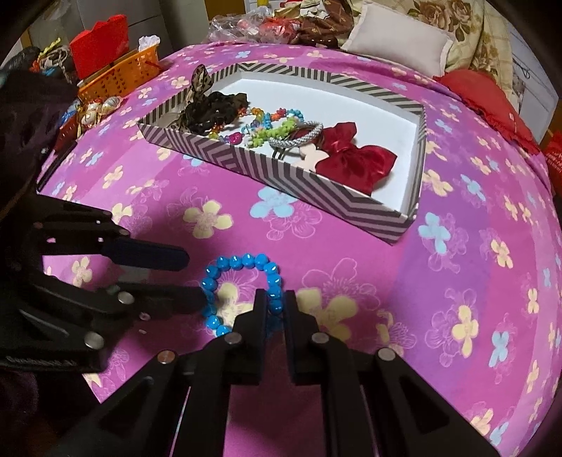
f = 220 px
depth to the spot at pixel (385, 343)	11.5 cm
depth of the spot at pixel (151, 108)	32.3 cm
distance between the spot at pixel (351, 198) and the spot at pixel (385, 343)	10.0 cm
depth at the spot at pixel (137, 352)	12.3 cm
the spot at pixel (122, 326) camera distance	6.7 cm
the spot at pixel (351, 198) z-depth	13.4 cm
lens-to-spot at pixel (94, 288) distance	15.1 cm
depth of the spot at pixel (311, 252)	15.1 cm
